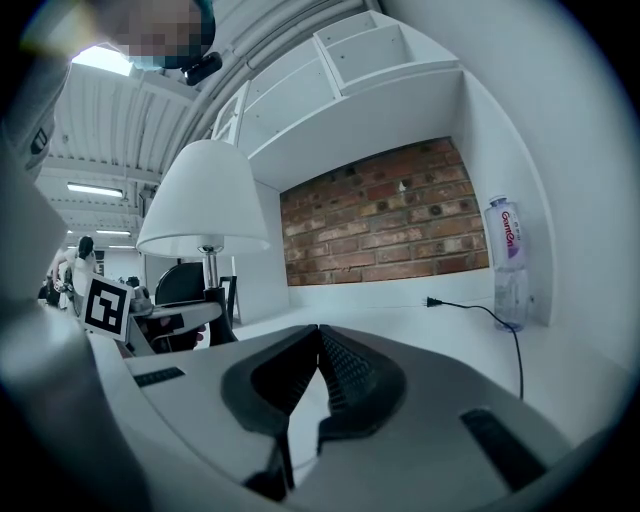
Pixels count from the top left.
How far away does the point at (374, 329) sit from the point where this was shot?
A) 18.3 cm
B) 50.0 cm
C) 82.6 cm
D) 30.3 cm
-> D
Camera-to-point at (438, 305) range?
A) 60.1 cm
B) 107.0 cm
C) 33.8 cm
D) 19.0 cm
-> C
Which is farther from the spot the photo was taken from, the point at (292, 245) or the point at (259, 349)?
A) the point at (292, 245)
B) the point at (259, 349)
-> A
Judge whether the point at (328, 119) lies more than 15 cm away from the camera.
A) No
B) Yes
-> B
